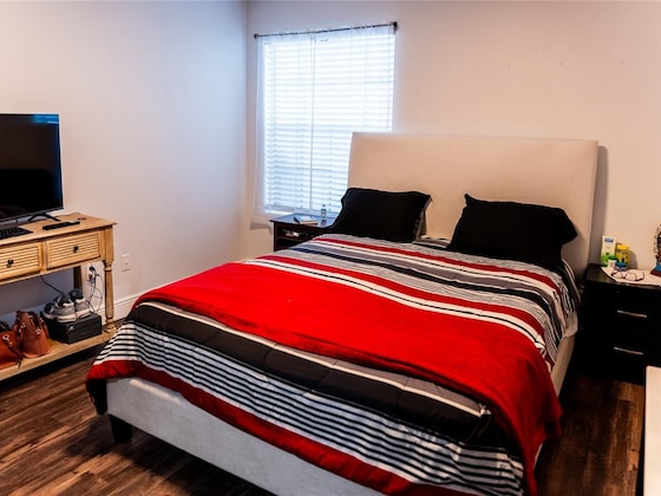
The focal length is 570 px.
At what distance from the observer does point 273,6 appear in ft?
14.8

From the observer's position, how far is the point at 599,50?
344cm

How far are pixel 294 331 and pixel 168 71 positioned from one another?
8.80 feet

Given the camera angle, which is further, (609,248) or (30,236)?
(609,248)

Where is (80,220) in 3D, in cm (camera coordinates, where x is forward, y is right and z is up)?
(324, -144, 16)

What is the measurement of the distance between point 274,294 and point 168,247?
2099mm

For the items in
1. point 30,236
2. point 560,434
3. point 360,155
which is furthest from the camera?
point 360,155

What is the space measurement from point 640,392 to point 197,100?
3.52 m

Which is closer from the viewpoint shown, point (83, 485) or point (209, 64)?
point (83, 485)

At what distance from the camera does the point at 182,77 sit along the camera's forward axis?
414cm

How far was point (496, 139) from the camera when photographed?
3.69 meters

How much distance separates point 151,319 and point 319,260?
1.02 meters

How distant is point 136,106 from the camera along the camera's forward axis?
3817 millimetres

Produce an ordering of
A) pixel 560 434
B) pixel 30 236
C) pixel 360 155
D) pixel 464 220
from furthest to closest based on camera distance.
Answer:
pixel 360 155 → pixel 464 220 → pixel 30 236 → pixel 560 434

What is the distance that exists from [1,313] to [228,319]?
1.77 metres

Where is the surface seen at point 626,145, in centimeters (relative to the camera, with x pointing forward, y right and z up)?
(344, 178, 61)

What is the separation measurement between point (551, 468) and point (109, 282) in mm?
2503

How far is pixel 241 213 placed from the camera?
4.98 metres

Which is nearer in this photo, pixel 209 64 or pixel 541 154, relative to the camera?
pixel 541 154

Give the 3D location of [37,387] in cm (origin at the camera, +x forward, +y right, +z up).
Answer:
(298, -156, -74)

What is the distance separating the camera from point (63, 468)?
233 cm

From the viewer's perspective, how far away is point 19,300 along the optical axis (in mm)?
3263

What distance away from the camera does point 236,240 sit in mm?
4993
